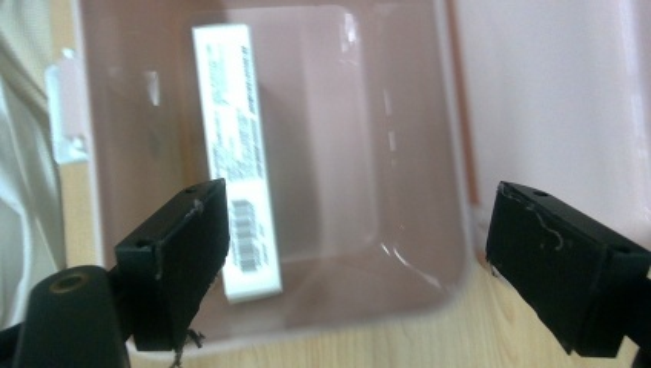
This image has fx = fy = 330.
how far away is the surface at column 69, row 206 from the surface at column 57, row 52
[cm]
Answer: 11.8 cm
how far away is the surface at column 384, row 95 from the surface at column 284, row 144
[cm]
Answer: 9.0 cm
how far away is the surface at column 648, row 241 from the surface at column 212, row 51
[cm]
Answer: 41.9 cm
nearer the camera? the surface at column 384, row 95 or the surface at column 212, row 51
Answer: The surface at column 212, row 51
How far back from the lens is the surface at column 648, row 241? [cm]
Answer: 31.9 cm
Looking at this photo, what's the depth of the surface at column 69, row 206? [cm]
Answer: 24.9 cm
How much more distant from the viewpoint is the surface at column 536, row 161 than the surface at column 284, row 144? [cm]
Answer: 4.4 cm
